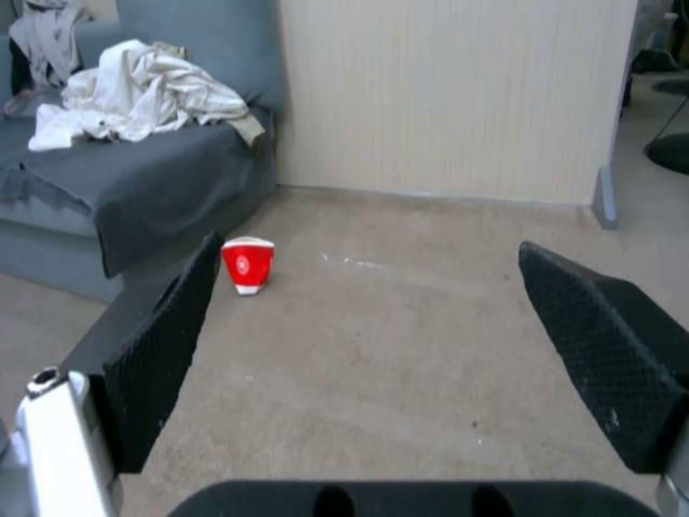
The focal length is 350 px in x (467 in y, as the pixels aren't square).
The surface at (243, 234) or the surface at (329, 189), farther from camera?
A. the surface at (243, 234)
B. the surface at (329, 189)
B.

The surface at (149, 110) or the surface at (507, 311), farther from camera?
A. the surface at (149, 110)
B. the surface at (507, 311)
A.

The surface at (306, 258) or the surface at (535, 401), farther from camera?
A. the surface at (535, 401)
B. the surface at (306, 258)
B.

